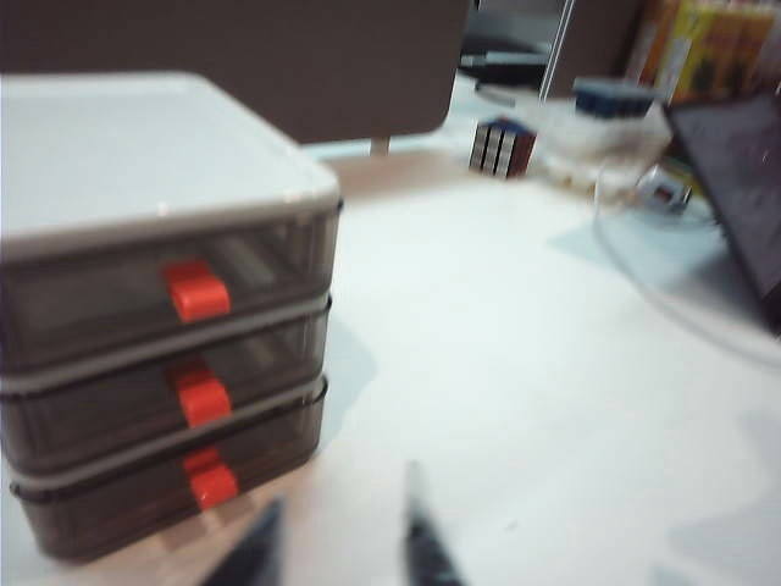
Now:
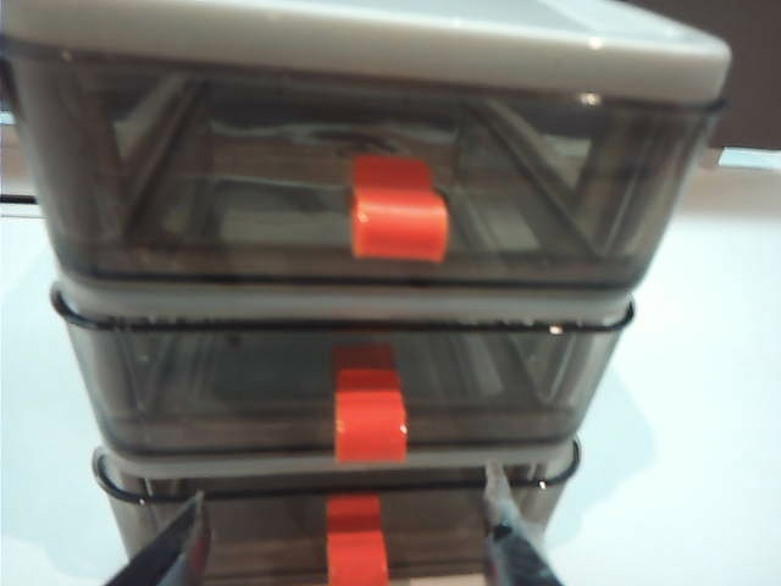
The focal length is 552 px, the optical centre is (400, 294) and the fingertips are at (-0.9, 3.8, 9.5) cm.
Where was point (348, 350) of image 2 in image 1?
[178, 368]
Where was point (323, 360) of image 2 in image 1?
[164, 377]
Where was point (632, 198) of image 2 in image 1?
[315, 247]
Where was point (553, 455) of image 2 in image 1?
[313, 386]
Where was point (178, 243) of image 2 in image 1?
[62, 339]
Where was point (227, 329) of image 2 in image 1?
[98, 379]
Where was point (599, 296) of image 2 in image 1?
[313, 297]
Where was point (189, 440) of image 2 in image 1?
[80, 454]
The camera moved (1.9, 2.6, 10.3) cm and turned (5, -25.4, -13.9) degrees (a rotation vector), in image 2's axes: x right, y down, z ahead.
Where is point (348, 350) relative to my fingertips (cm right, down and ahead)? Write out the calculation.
In image 1: (178, 368)
Lens distortion: small
Corrected for the turn = (178, 368) rotated by (-5, 25.4, 13.9) degrees = (415, 387)
Disparity in x = 415 - 348 = 67 px
Pixels from centre = 415 - 400 = 15 px
Depth = (focal length · move right - pixels from centre · move ahead) / disparity = (552 · 1.9 - 15 · 10.3) / 67 = (1048.8 - 154.5) / 67 = 894.3 / 67 = 13.3 cm
Right of the camera = (x - centre x) · depth / focal length = (348 - 400) · 13.3 / 552 = -1.3 cm
Down from the camera = (y - centre y) · depth / focal length = (350 - 294) · 13.3 / 552 = 1.3 cm
From the fingertips = (right, down, depth) - fingertips = (-1.3, 1.3, 13.3) - (-0.9, 3.8, 9.5) = (-0.4, -2.5, 3.8) cm
Is that point where the fingertips would close? no
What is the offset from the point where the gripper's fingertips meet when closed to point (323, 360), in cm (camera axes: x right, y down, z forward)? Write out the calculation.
In image 1: (164, 377)
Lens distortion: small
Corrected for the turn = (164, 377) rotated by (-5, 25.4, 13.9) degrees = (401, 391)
Disparity in x = 401 - 323 = 78 px
Pixels from centre = 401 - 400 = 1 px
Depth = (focal length · move right - pixels from centre · move ahead) / disparity = (552 · 1.9 - 1 · 10.3) / 78 = (1048.8 - 10.3) / 78 = 1038.5 / 78 = 13.3 cm
Right of the camera = (x - centre x) · depth / focal length = (323 - 400) · 13.3 / 552 = -1.9 cm
Down from the camera = (y - centre y) · depth / focal length = (360 - 294) · 13.3 / 552 = 1.6 cm
From the fingertips = (right, down, depth) - fingertips = (-1.9, 1.6, 13.3) - (-0.9, 3.8, 9.5) = (-1.0, -2.2, 3.8) cm
Is that point where the fingertips would close? no
